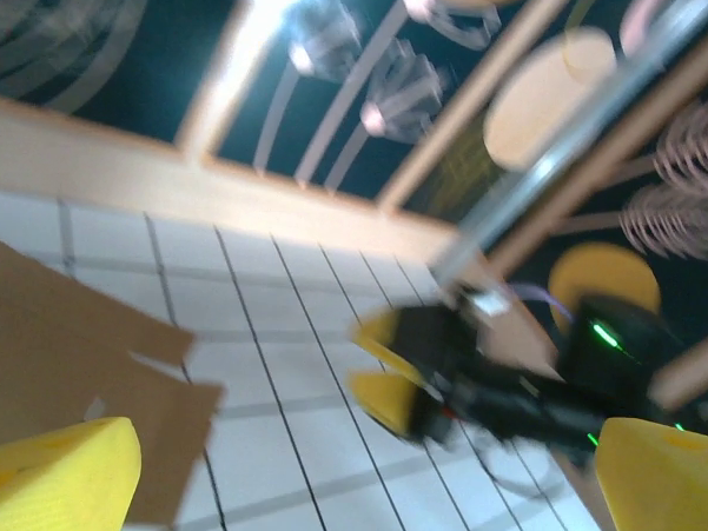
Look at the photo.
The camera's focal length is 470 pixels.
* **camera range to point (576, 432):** 13 in
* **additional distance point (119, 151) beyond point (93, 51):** 3 in
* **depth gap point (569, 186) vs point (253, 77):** 13 in
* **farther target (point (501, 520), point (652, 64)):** point (652, 64)
